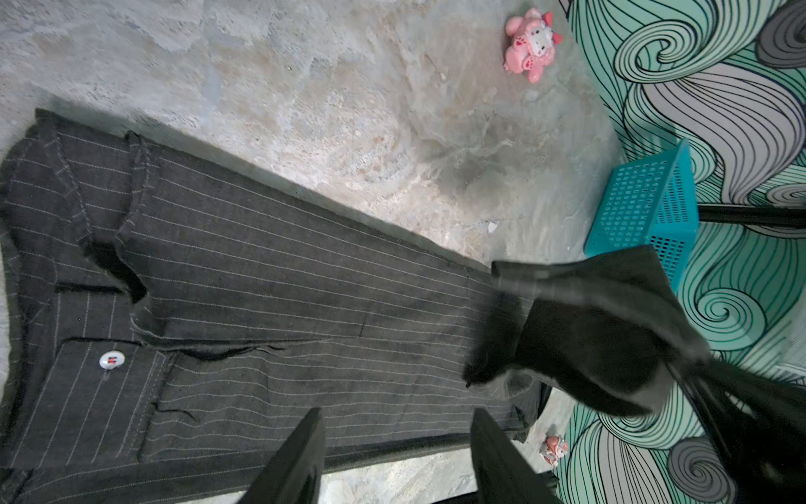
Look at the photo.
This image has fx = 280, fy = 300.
From which side should air be blown at the cloth located at <267, 312> to move it away from the photo's middle, left or right? right
Should a centred tool travel away from or towards the right side of the frame to grab the small pale button located at <113, 359>? away from
